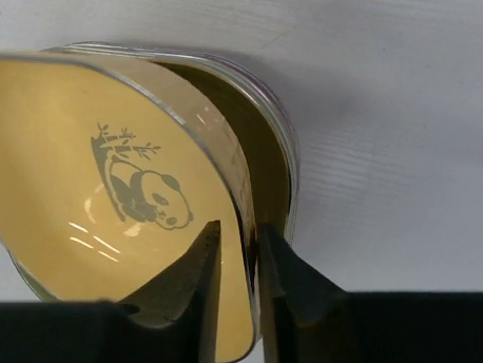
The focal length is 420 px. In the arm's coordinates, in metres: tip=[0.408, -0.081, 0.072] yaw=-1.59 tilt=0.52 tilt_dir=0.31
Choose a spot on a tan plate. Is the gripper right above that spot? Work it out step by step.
Tan plate: pixel (97, 161)
Going straight down, the gripper lands at: (266, 154)
Error right in the picture ≈ -0.078 m
Error up in the picture ≈ 0.007 m
Picture right, in the arm's axes = (cos(yaw), sin(yaw)) = (cos(-1.59), sin(-1.59)) = (-0.019, -1.000)
Picture up, in the arm's axes = (-sin(yaw), cos(yaw)) = (1.000, -0.019)
Move = error right × picture right + error up × picture up = -0.078 × (-0.019, -1.000) + 0.007 × (1.000, -0.019) = (0.008, 0.078) m
Target = tip + move = (0.408, -0.081) + (0.008, 0.078) = (0.416, -0.003) m
Distance to move = √(0.008² + 0.078²) = 0.078 m
Lined up (within 0.02 m)? 0.078 ≥ 0.02, so no
